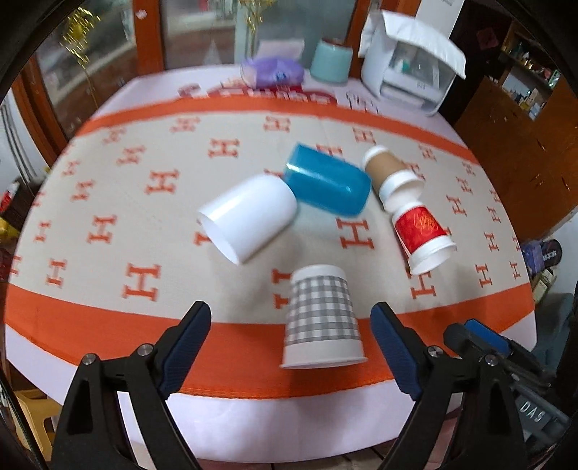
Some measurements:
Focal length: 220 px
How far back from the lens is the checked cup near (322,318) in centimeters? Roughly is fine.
Looks like 16 cm.
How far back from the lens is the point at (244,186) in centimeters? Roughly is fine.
Looks like 22 cm.
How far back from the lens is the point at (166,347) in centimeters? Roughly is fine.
Looks like 7 cm.
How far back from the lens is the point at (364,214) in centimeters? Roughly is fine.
Looks like 29 cm.
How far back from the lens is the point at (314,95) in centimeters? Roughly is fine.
Looks like 44 cm.
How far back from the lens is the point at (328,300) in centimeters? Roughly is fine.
Looks like 17 cm.
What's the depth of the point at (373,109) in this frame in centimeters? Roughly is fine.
It's 46 cm away.
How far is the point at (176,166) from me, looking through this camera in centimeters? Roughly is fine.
I'd say 29 cm.
